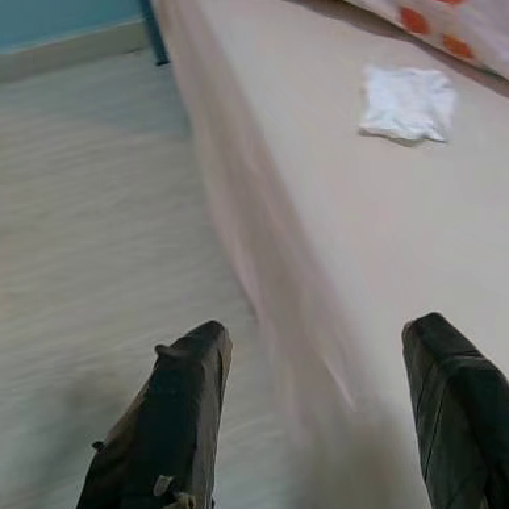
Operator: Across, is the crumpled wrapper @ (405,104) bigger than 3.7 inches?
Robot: No
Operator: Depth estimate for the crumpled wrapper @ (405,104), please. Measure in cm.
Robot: 41.4
